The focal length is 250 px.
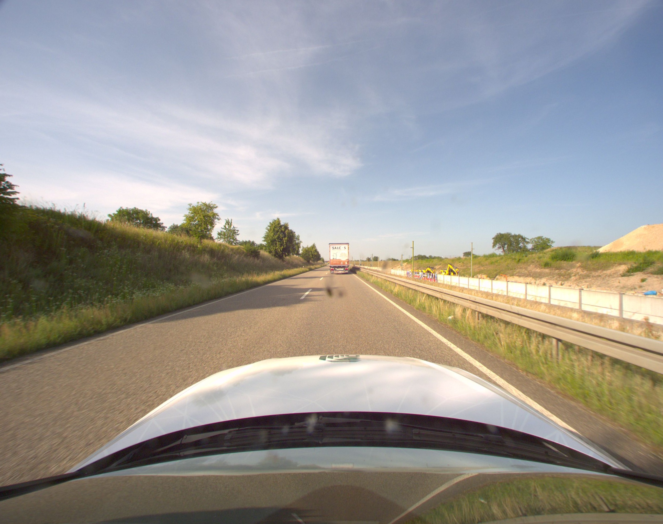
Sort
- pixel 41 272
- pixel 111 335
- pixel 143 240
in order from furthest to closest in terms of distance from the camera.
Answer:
pixel 143 240
pixel 41 272
pixel 111 335

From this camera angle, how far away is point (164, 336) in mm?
5461

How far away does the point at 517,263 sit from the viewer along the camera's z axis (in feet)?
195

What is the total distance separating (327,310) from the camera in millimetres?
7994

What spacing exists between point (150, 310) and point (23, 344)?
321 cm

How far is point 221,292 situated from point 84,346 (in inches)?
290

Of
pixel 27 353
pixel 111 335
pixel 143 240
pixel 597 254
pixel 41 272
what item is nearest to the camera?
pixel 27 353

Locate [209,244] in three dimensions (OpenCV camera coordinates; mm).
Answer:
(-12519, -1558, 24499)

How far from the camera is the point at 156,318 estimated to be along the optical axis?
7.50 metres

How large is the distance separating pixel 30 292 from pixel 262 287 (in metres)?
10.4

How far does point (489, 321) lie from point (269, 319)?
5.36 meters

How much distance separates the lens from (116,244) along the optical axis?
13.3 metres

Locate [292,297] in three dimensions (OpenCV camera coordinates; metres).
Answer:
(-1.97, 1.65, 11.30)

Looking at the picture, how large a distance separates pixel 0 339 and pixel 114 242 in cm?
1132

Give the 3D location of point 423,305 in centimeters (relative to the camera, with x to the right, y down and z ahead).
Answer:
(266, 136, 759)

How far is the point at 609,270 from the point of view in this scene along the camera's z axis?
4286 centimetres

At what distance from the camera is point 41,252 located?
9.70 meters

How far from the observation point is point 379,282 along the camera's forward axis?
50.6ft

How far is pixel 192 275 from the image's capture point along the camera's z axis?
1604 centimetres

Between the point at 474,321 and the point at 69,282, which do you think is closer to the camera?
the point at 474,321

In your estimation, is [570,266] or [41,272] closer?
[41,272]

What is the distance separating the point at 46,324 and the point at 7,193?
291 inches

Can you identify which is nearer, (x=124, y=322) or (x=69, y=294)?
(x=124, y=322)
